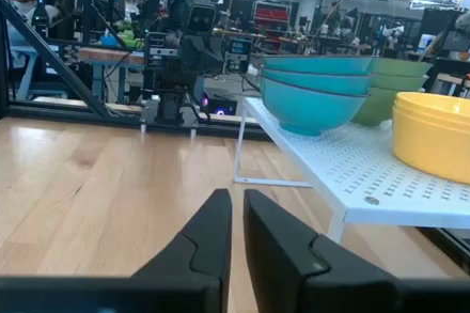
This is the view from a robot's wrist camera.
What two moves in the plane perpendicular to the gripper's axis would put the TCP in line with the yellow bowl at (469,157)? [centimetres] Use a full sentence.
The alignment correction needed for the yellow bowl at (469,157) in the end effector's frame is 21.6 centimeters right and 4.9 centimeters down.
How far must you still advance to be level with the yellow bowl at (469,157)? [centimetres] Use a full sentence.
The approach-axis offset between the TCP and the yellow bowl at (469,157) is 17.1 centimeters.
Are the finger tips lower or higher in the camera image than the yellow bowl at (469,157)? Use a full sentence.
In the camera image, the finger tips appear lower than the yellow bowl at (469,157).
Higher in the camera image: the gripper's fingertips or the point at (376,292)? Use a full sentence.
In the camera image, the gripper's fingertips appear higher than the point at (376,292).
